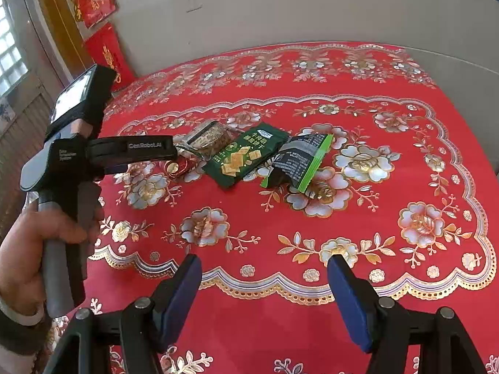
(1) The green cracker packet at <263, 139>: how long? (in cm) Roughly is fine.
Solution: 9 cm.
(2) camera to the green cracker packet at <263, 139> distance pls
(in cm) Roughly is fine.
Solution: Roughly 25 cm.
